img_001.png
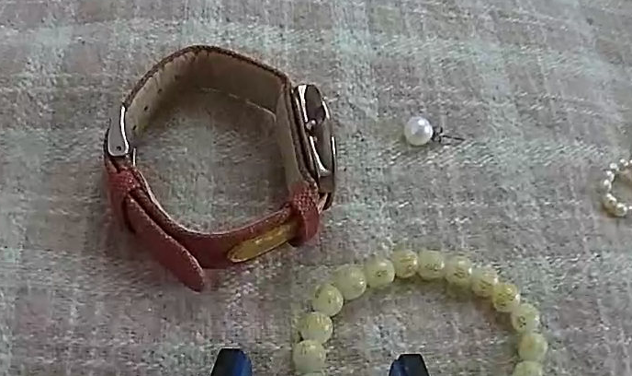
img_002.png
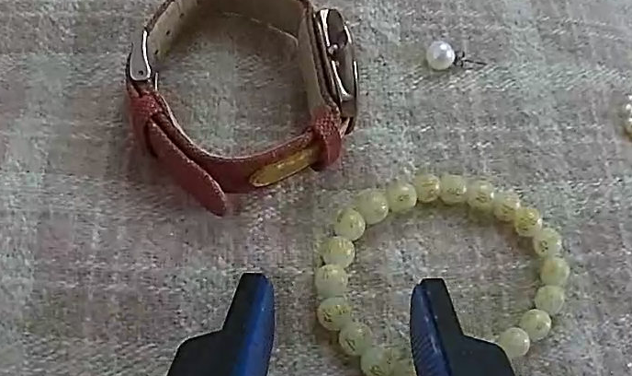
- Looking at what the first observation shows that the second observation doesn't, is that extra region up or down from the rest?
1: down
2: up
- 2: up
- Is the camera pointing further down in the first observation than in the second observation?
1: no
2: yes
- 1: no
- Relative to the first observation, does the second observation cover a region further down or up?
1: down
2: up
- 1: down
